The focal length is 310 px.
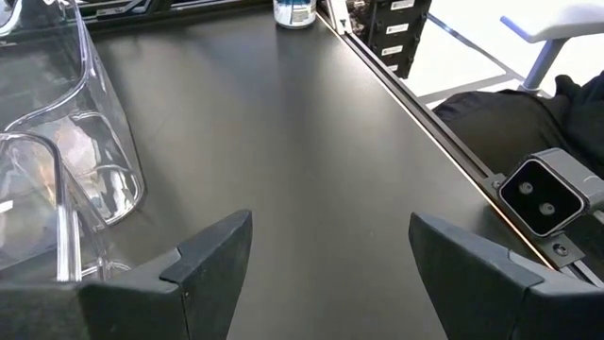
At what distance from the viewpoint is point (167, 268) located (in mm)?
64

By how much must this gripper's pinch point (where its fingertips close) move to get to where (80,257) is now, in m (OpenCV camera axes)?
(-0.092, 0.012, 0.000)

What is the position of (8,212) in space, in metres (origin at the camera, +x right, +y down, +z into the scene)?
(-0.224, 0.029, 0.228)

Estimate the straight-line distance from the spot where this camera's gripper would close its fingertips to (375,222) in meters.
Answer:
0.13

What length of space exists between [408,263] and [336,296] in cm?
5.6

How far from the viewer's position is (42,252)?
0.680 ft

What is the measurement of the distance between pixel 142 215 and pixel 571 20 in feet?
2.50

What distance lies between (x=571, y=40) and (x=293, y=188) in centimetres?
67.9

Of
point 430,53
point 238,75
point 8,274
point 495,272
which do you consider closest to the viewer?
point 495,272

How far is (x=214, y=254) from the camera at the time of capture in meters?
0.07

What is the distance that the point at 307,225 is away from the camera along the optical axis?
229mm

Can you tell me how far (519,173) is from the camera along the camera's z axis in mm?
214

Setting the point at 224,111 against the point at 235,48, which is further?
the point at 235,48

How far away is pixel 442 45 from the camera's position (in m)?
2.09

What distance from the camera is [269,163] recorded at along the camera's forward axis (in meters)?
0.27

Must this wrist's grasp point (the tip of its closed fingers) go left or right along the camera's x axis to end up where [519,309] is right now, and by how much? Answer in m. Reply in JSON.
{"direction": "right", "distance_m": 0.032}

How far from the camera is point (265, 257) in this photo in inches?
8.38

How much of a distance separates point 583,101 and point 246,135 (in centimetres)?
62.4

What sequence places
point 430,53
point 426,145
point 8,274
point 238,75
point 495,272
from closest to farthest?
point 495,272 → point 8,274 → point 426,145 → point 238,75 → point 430,53

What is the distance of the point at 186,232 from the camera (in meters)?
0.22

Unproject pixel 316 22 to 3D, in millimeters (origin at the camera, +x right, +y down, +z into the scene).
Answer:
(17, -215, 433)

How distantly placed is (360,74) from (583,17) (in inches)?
20.91

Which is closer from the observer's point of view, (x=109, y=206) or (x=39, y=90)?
(x=109, y=206)

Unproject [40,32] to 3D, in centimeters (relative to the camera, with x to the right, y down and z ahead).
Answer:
(-21.8, -11.6, 24.9)

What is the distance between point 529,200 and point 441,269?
174 millimetres

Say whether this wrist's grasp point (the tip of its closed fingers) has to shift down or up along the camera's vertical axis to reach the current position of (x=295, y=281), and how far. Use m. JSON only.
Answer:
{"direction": "down", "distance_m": 0.053}

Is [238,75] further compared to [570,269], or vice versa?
[238,75]
